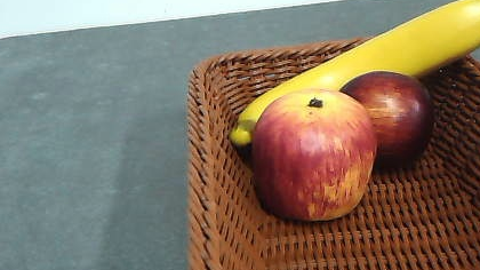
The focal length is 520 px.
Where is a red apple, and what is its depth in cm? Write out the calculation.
Pixel: (313, 145)
Edges: (313, 89), (313, 220)
Size in the image = 220 - 89 = 131 px
Actual size ≈ 7.4 cm
Depth = focal length · actual size / size in the image = 520 · 7.4 / 131 = 29.4 cm
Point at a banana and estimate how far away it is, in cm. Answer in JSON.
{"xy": [446, 33], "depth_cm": 33.7}
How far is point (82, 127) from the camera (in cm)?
45.8
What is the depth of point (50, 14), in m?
0.681
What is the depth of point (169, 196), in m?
0.361
